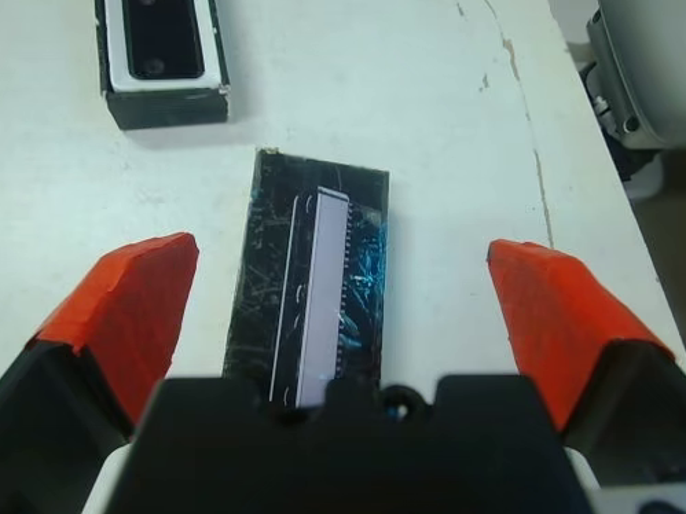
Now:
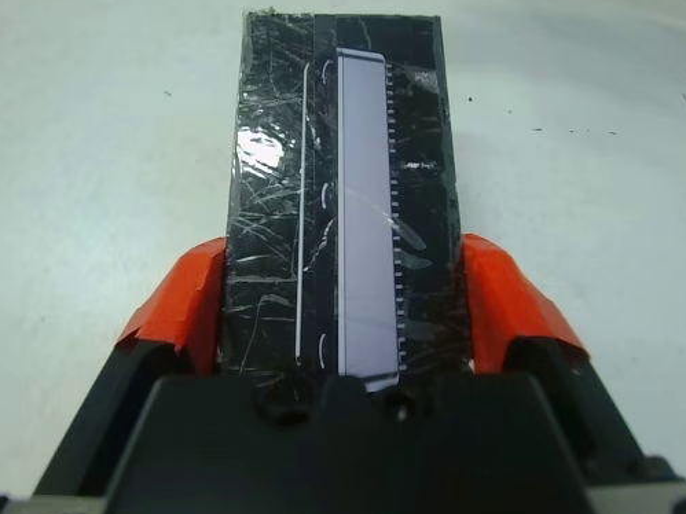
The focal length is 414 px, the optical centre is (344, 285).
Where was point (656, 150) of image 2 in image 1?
out of view
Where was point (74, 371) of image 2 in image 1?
[2, 165]
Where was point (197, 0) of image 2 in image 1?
out of view
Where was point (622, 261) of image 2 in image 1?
[367, 54]
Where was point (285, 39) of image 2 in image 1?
moved
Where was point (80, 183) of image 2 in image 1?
out of view
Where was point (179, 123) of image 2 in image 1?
out of view
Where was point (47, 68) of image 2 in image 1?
out of view
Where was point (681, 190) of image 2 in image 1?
out of view
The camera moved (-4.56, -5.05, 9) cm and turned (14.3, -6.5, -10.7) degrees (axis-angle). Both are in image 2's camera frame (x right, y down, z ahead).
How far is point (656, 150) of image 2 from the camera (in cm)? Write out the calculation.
Same point in image 1: out of view, so can't triangulate
Depth ≈ 18.7 cm
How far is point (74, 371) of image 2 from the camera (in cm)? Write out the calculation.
Same point in image 1: (2, 165)
Lens distortion: small
With the camera's turn undone = (2, 165) rotated by (-14.3, 6.5, 10.7) degrees = (104, 227)
Disparity in y = 227 − 371 = -144 px
Pixels from centre = 227 − 285 = -58 px
Depth = (focal length × move down − pixels from centre × move ahead) ÷ disparity = (414 × (-5.05) − (-58) × 9) ÷ (-144) = (-2090.7 − (-522)) ÷ (-144) = -1568.7 ÷ (-144) = 10.9 cm
